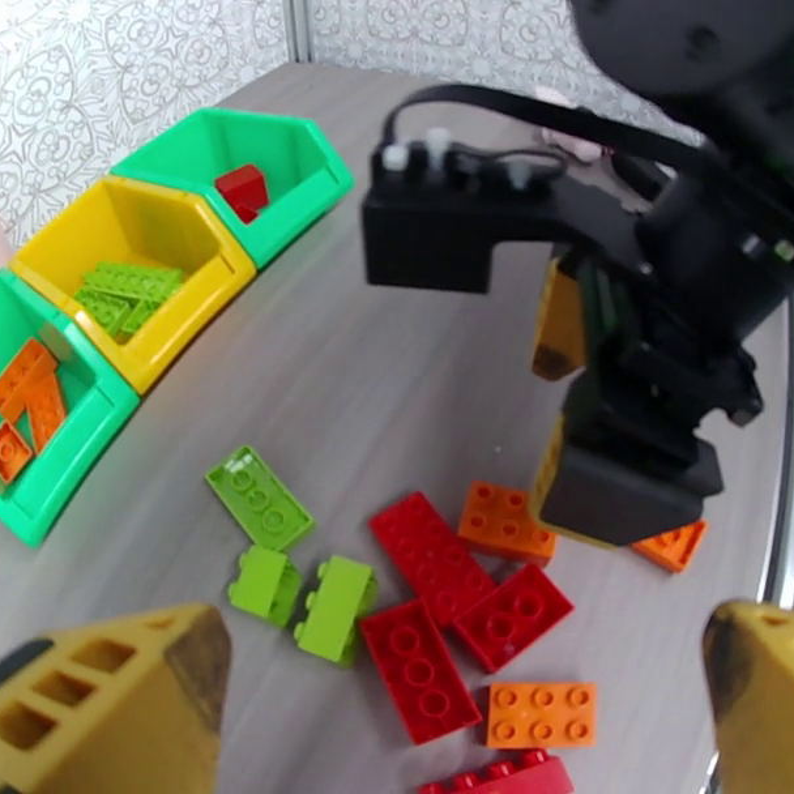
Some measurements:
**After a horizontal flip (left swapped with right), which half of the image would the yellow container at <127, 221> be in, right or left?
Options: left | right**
right

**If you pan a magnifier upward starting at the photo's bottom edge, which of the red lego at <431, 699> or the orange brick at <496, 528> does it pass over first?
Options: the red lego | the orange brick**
the red lego

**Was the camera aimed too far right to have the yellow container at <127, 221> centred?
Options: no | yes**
yes

